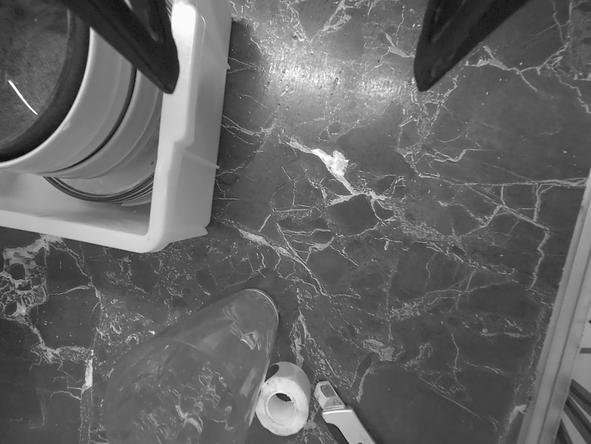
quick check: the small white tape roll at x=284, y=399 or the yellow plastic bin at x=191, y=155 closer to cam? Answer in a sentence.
Comparing the small white tape roll at x=284, y=399 with the yellow plastic bin at x=191, y=155, the nearer to the camera is the yellow plastic bin.

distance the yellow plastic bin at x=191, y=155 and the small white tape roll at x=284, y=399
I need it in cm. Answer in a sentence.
Measured point to point, the yellow plastic bin at x=191, y=155 and the small white tape roll at x=284, y=399 are 23.7 cm apart.

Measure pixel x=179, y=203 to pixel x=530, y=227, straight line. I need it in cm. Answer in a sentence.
A straight line from pixel x=179, y=203 to pixel x=530, y=227 would be 31.6 cm long.

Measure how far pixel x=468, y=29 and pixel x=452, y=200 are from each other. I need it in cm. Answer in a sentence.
A straight line from pixel x=468, y=29 to pixel x=452, y=200 would be 20.7 cm long.

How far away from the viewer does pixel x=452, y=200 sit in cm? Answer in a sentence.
The distance between the camera and pixel x=452, y=200 comes out to 24.1 cm.

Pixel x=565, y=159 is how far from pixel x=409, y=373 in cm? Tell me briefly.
Straight-line distance, pixel x=409, y=373 to pixel x=565, y=159: 23.8 cm.

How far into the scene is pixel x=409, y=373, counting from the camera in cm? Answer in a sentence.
The distance between the camera and pixel x=409, y=373 comes out to 25.1 cm.

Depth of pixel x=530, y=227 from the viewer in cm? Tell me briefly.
The depth of pixel x=530, y=227 is 23.2 cm.

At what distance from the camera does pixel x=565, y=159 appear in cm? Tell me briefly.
The camera sees pixel x=565, y=159 at a depth of 22.7 cm.

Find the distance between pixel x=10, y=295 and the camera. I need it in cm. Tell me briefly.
The distance between the lens and pixel x=10, y=295 is 32.1 cm.

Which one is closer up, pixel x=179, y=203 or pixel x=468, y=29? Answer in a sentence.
Pixel x=179, y=203 and pixel x=468, y=29 differ in depth, and the closer of them is pixel x=468, y=29.

